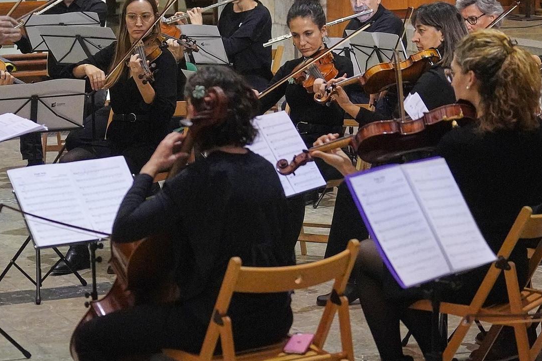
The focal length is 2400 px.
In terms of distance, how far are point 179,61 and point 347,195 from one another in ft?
10.3

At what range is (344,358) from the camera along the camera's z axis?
669 centimetres

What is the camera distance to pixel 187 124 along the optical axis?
265 inches

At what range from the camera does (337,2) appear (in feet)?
68.6

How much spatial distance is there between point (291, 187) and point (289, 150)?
0.39 m

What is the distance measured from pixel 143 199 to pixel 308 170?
2.61m

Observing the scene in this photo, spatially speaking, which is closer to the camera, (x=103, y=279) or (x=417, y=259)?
(x=417, y=259)

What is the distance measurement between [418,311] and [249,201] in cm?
156

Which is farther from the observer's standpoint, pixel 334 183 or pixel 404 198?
pixel 334 183

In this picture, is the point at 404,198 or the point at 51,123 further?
the point at 51,123

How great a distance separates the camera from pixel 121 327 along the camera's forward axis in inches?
261

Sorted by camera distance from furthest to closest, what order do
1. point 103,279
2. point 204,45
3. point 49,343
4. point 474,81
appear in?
point 204,45, point 103,279, point 49,343, point 474,81

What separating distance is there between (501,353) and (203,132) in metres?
2.51

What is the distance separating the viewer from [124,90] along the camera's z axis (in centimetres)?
1138

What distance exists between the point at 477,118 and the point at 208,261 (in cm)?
166

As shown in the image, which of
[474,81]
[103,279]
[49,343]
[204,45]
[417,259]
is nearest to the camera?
[417,259]

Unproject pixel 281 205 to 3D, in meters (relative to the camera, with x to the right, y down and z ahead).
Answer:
(0.03, 0.07, 6.76)

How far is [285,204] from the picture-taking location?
6834mm

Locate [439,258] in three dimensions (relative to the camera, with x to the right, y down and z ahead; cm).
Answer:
(43, 20, 611)

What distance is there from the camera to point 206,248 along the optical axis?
6.49 meters

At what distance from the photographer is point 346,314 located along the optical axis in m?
6.70

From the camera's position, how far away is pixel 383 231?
19.8ft

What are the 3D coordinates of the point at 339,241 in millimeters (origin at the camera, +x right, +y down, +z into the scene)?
(288, 259, 10140)
